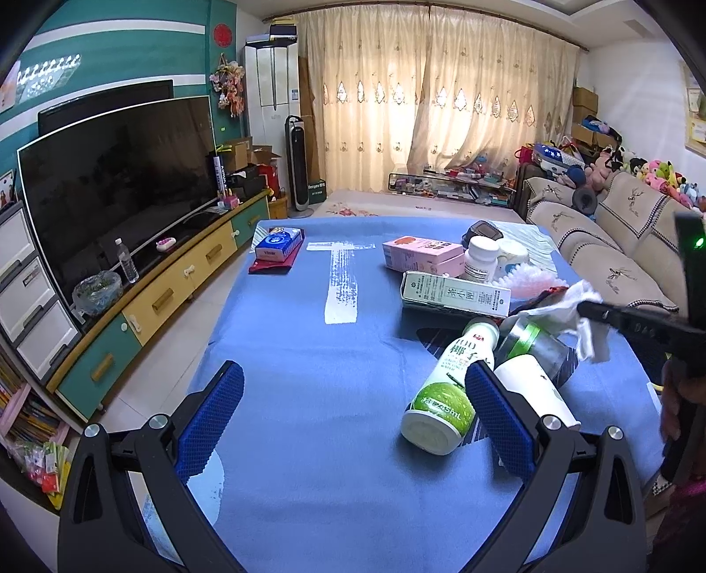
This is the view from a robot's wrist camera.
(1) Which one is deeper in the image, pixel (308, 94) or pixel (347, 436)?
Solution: pixel (308, 94)
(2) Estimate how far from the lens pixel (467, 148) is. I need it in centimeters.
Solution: about 242.1 cm
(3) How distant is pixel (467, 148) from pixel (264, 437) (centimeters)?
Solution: about 305.5 cm
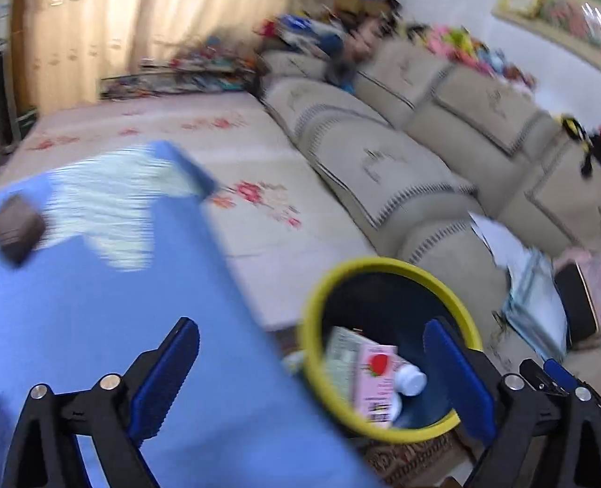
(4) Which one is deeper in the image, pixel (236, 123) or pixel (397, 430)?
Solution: pixel (236, 123)
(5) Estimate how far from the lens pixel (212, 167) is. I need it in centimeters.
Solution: about 128.4 cm
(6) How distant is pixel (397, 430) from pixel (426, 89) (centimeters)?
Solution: about 174.6 cm
